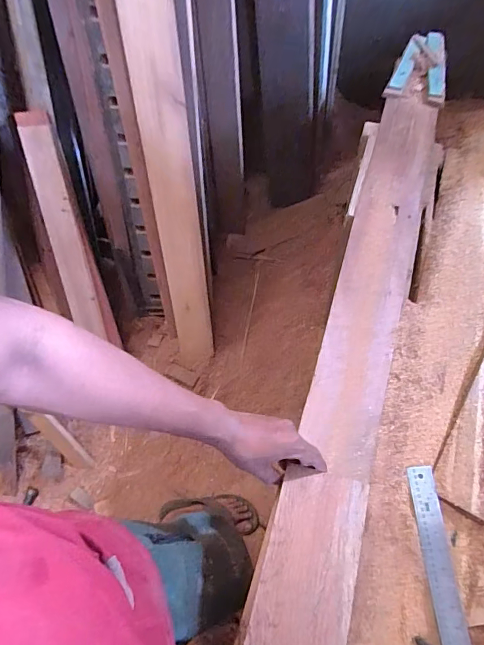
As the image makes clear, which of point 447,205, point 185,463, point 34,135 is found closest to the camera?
point 447,205

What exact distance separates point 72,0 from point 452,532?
136.4 centimetres

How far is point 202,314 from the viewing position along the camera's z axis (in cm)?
158.0

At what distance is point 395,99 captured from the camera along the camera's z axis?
1.215 meters

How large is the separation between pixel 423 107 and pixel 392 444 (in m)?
0.955

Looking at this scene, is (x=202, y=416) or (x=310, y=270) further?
(x=310, y=270)

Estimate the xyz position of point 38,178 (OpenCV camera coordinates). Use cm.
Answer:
(-53.7, -37.5, 125.9)

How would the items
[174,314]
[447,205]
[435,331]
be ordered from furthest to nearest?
[174,314], [447,205], [435,331]

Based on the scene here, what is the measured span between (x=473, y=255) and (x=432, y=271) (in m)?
0.107

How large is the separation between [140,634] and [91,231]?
1.595 m

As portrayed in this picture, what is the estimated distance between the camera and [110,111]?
48.44 inches

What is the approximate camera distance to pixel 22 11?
122.9 cm

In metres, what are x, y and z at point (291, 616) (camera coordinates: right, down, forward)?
(0.056, 0.335, 0.459)

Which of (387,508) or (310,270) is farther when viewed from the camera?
(310,270)

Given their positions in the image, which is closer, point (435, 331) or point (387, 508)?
point (387, 508)

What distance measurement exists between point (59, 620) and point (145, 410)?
0.616 feet

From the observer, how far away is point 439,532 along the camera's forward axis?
0.628 meters

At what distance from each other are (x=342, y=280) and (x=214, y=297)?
0.853m

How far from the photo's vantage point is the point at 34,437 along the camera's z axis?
54.97 inches

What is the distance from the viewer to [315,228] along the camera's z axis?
5.514 ft

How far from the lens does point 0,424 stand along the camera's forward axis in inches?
54.08

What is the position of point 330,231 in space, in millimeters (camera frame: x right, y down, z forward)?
(331, -332, 1636)

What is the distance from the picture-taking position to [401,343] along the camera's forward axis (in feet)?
2.561
